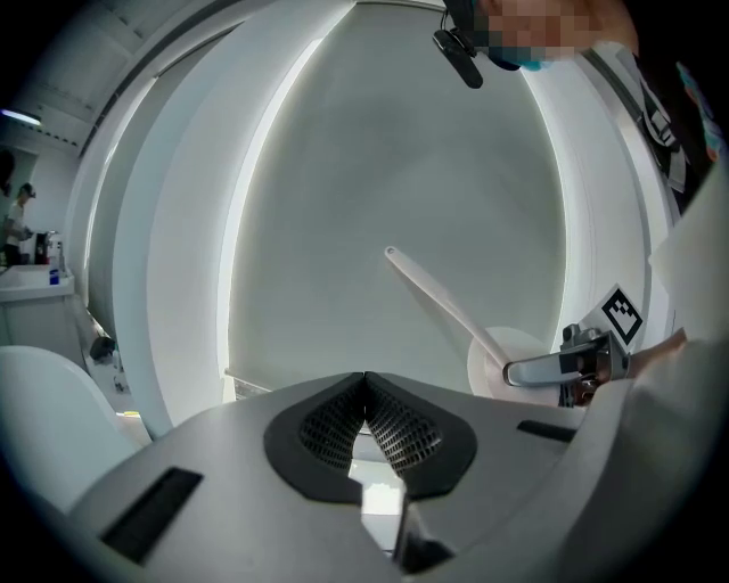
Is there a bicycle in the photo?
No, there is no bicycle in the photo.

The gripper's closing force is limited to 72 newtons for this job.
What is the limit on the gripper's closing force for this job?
The closing force is limited to 72 newtons.

how far apart the spot seen at (439, 300) and the point at (320, 289)
Report lengths in m. Roughly is fine.
0.22

Say the depth of the point at (320, 289). Report lengths in m. Roughly is fine.
0.31

In this picture, how far from the camera is the spot seen at (439, 300) (m)? Roughly is fine.
0.30

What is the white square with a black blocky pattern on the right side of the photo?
It is a printed fiducial marker.

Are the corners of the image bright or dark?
The corners are dark, as the view comes through a round fisheye lens.

